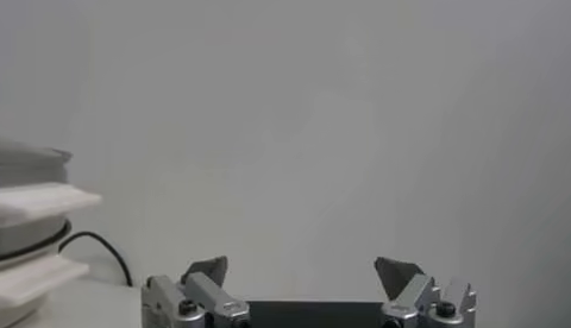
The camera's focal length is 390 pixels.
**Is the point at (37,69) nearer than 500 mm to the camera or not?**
no

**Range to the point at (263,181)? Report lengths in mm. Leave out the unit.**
590

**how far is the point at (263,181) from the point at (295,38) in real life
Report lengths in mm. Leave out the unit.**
216

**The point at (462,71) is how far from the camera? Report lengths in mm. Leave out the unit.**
532

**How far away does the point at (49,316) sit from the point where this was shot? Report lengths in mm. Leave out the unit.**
337

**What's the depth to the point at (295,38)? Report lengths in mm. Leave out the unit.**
575

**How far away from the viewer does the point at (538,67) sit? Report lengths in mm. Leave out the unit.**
513

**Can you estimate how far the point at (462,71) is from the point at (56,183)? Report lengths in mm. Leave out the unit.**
500

